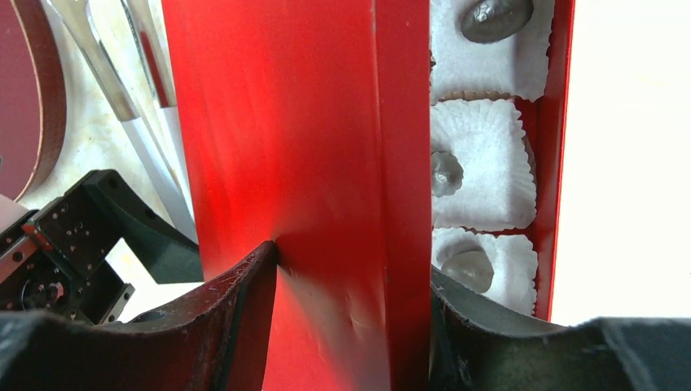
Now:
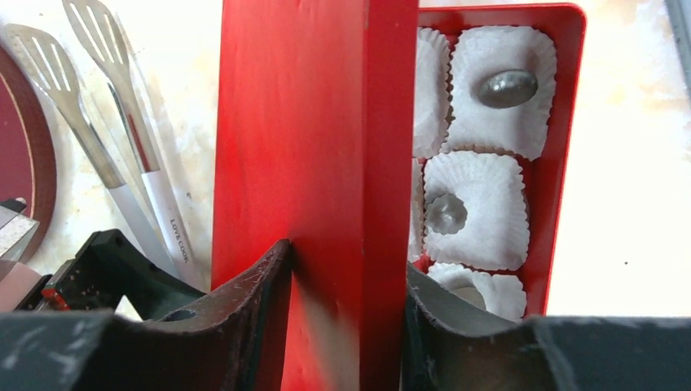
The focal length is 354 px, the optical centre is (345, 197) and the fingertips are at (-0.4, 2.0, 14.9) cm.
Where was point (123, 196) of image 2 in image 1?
[135, 129]
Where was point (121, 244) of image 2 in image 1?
[115, 186]
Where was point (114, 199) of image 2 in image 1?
[126, 131]
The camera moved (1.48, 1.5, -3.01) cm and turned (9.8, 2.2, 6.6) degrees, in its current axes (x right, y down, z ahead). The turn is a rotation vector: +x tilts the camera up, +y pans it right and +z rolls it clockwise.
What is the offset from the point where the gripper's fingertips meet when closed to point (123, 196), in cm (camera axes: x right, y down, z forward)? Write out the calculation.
In image 1: (135, 129)
Lens distortion: small
Without the rotation = (135, 129) rotated by (-9.8, -2.2, -6.6) degrees = (116, 215)
Shift in y = 215 - 196 = 19 px
Pixels from centre = 215 - 197 = 18 px
Depth = (focal length · move down - pixels from centre · move ahead) / shift = (354 · 1.5 - 18 · (-3.01)) / 19 = (531 - (-54.18)) / 19 = 585.18 / 19 = 30.8 cm
Right of the camera ≈ -19.6 cm
Down from the camera ≈ -0.1 cm
From the fingertips = (right, down, depth) - fingertips = (-19.6, -0.1, 30.8) - (-0.4, 2.0, 14.9) = (-19.2, -2.1, 15.9) cm
Between the fingers? no
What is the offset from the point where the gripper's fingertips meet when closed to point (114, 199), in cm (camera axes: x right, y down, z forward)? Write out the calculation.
In image 1: (126, 131)
Lens distortion: small
Without the rotation = (126, 131) rotated by (-9.8, -2.2, -6.6) degrees = (107, 218)
Shift in y = 218 - 199 = 19 px
Pixels from centre = 218 - 197 = 21 px
Depth = (focal length · move down - pixels from centre · move ahead) / shift = (354 · 1.5 - 21 · (-3.01)) / 19 = (531 - (-63.21)) / 19 = 594.21 / 19 = 31.3 cm
Right of the camera ≈ -20.7 cm
Down from the camera ≈ 0.1 cm
From the fingertips = (right, down, depth) - fingertips = (-20.7, 0.1, 31.3) - (-0.4, 2.0, 14.9) = (-20.3, -1.9, 16.4) cm
Between the fingers? no
